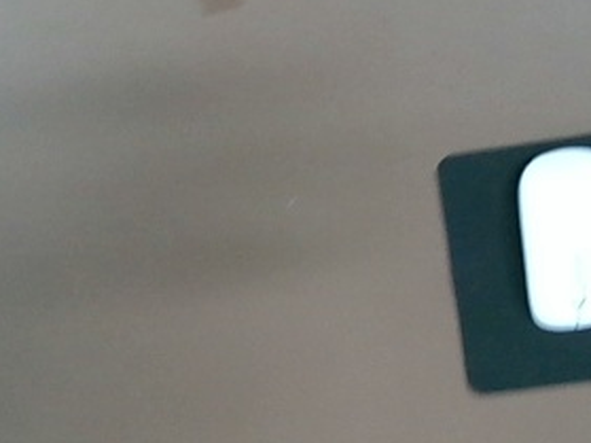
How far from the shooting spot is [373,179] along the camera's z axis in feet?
1.646

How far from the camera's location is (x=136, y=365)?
55.7 cm

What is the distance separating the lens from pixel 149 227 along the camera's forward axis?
52.5 centimetres

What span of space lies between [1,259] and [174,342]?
126mm

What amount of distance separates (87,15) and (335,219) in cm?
19.4

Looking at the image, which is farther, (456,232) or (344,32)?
(456,232)

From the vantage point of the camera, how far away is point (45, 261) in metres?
0.540

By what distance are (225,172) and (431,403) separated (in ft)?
0.668

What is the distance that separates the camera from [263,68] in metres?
0.488

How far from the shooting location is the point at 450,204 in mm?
502

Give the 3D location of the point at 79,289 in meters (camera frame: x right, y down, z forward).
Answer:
(-0.142, 0.044, 0.543)

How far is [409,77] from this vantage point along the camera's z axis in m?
0.481

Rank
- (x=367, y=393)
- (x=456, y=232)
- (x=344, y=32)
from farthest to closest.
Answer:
(x=367, y=393) → (x=456, y=232) → (x=344, y=32)

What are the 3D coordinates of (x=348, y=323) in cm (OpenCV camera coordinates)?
(3.4, 6.5, 53.3)

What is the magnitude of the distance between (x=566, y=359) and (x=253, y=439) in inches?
8.46

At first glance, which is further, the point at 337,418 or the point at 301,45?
the point at 337,418

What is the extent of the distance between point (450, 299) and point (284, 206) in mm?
120

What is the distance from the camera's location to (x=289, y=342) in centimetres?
54.1

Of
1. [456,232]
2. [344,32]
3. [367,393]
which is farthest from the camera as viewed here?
[367,393]

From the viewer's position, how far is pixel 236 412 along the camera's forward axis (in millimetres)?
560

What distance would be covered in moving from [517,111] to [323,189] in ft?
0.413

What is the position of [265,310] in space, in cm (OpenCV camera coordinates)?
(-1.9, 5.7, 53.6)

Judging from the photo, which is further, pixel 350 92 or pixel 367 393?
pixel 367 393
